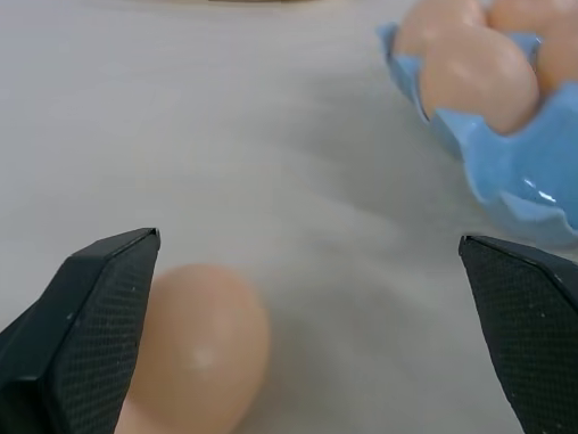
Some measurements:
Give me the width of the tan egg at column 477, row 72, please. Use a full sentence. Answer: The width across the tan egg at column 477, row 72 works out to 4.1 centimeters.
